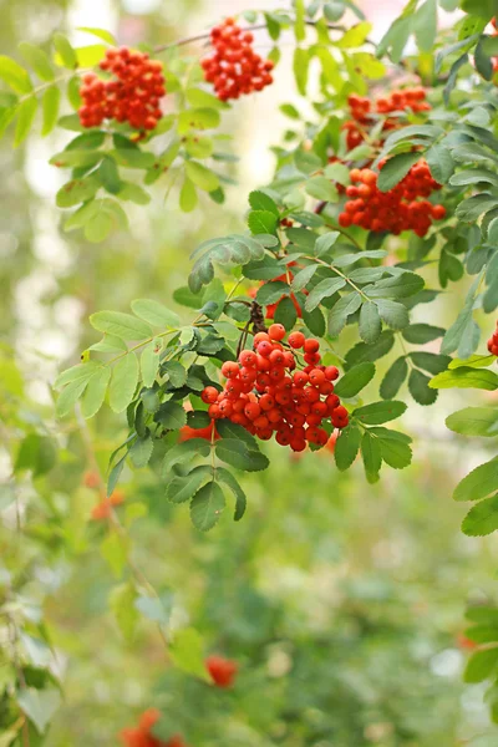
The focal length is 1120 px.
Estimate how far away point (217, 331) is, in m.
0.69
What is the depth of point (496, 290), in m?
0.61
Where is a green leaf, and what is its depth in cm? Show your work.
Pixel: (121, 325)
Edge pixels: (90, 318), (152, 334)
Size in the image = sqrt((152 - 90)**2 + (334 - 318)**2) = 64 px
Real size ~ 4.2 cm
Depth = focal length * real size / size in the image = 1120 * 4.2 / 64 = 73.5 cm
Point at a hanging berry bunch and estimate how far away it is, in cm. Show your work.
Pixel: (279, 391)
Edge pixels: (222, 372), (346, 411)
Size in the image = sqrt((346 - 222)**2 + (411 - 372)**2) = 130 px
Real size ~ 7.7 cm
Depth = focal length * real size / size in the image = 1120 * 7.7 / 130 = 66.3 cm
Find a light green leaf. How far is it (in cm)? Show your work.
Pixel: (123, 382)
Edge pixels: (116, 411), (131, 352)
Size in the image = sqrt((131 - 116)**2 + (411 - 352)**2) = 61 px
Real size ~ 3.8 cm
Depth = focal length * real size / size in the image = 1120 * 3.8 / 61 = 69.8 cm
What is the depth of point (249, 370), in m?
0.64
